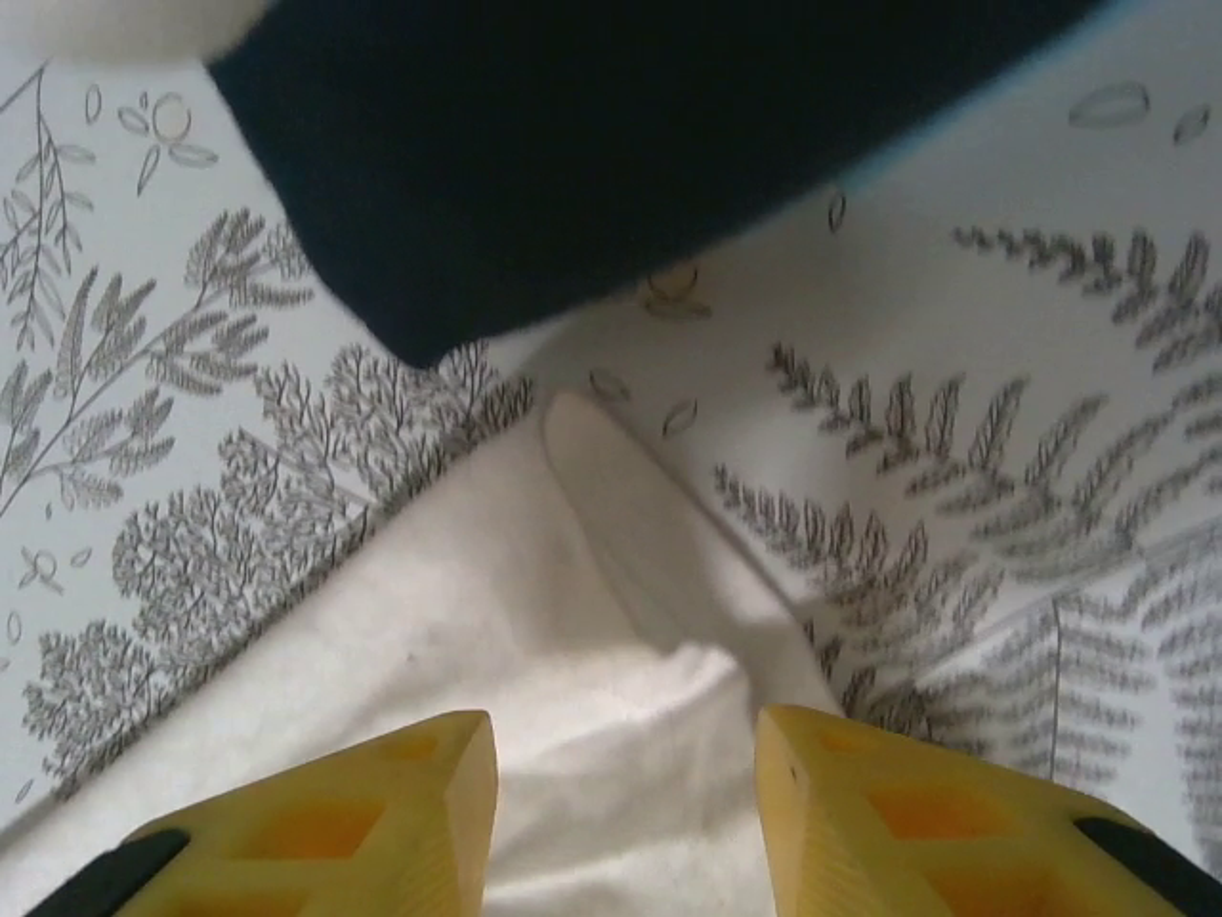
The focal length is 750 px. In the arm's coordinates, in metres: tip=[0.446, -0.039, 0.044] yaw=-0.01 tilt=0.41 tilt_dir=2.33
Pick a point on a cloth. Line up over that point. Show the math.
Cloth: pixel (482, 602)
Spot straight below the gripper: (675, 654)
Error right in the picture ≈ -0.034 m
Error up in the picture ≈ 0.006 m
Picture right, in the arm's axes = (cos(yaw), sin(yaw)) = (cos(-0.01), sin(-0.01)) = (1.000, -0.010)
Picture up, in the arm's axes = (-sin(yaw), cos(yaw)) = (0.010, 1.000)
Move = error right × picture right + error up × picture up = -0.034 × (1.000, -0.010) + 0.006 × (0.010, 1.000) = (-0.034, 0.006) m
Target = tip + move = (0.446, -0.039) + (-0.034, 0.006) = (0.412, -0.033) m
Distance to move = √((-0.034)² + 0.006²) = 0.035 m
Already lined up (within 0.02 m)? 0.035 ≥ 0.02, so no
